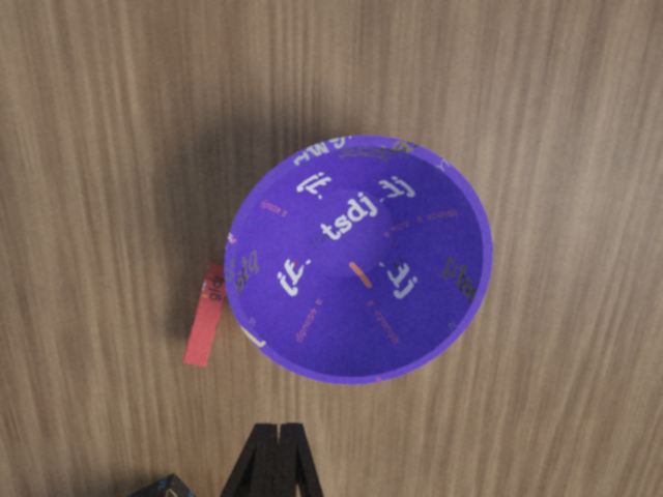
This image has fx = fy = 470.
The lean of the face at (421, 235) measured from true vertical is 41°.
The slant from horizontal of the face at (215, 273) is 90°.
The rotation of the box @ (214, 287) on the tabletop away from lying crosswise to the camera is 71°.
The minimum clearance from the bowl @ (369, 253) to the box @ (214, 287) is 1.6 centimeters.
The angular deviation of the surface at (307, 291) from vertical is 41°.
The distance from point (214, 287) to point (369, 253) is 8.3 centimeters.
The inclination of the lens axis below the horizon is 68°.
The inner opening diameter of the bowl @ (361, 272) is 10.8 centimeters.
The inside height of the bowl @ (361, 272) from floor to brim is 4.9 centimeters.
